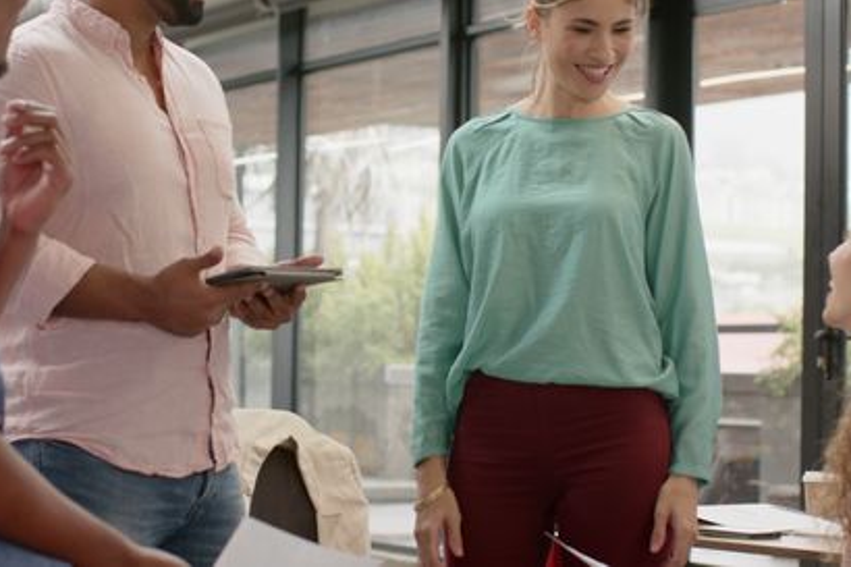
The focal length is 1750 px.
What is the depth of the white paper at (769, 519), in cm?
384.8
